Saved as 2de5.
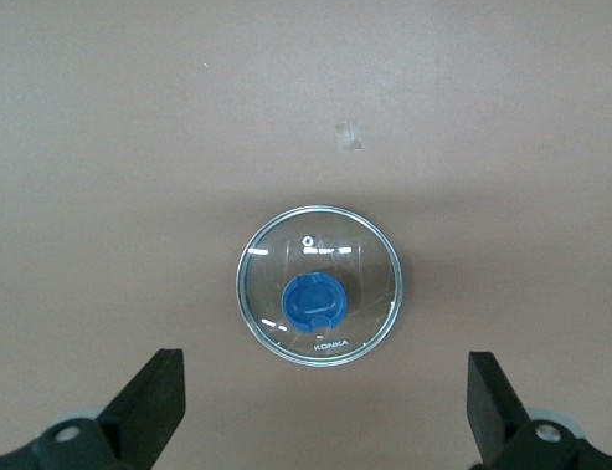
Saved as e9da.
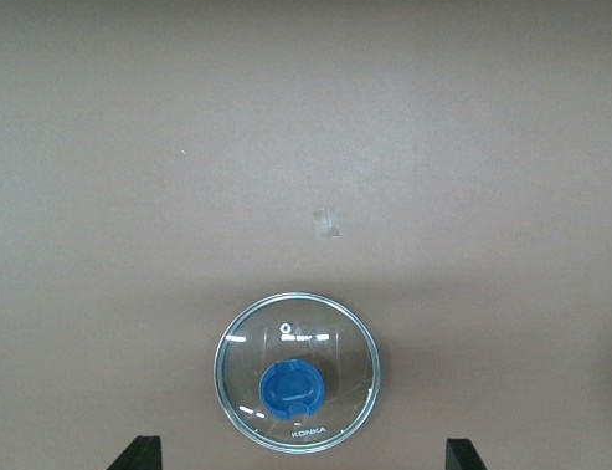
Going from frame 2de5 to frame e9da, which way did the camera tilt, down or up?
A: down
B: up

B

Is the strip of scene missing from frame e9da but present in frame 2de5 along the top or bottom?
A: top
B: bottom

B

